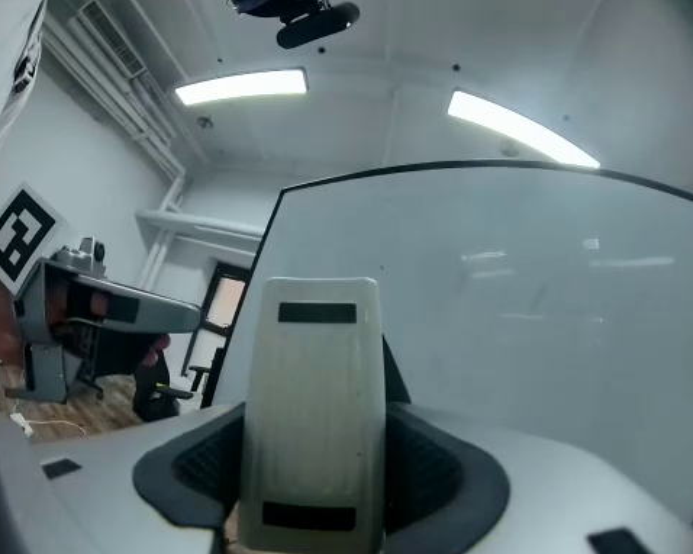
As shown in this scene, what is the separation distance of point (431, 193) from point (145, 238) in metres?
3.41

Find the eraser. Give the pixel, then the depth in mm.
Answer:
(310, 415), 70 mm

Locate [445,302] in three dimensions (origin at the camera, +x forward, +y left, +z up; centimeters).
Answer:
(35.6, -16.6, -4.0)

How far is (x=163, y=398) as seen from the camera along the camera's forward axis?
99.3 cm

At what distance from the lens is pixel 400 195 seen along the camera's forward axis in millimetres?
487

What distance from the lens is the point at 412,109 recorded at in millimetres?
1706

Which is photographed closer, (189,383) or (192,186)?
(189,383)

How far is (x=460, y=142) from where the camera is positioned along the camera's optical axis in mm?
1863

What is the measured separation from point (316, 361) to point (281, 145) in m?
2.89

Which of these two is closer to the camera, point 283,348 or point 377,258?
point 283,348

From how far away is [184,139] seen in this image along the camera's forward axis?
88.88 inches

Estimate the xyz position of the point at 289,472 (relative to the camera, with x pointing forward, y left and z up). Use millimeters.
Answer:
(61, 19, -71)

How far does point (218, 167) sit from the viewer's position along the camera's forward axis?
270.1cm

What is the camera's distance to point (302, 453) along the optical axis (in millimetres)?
65

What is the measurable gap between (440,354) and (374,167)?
251.0 cm

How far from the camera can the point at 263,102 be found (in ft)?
6.07

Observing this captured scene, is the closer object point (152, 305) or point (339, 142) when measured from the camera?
point (152, 305)

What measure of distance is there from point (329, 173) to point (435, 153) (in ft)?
4.06
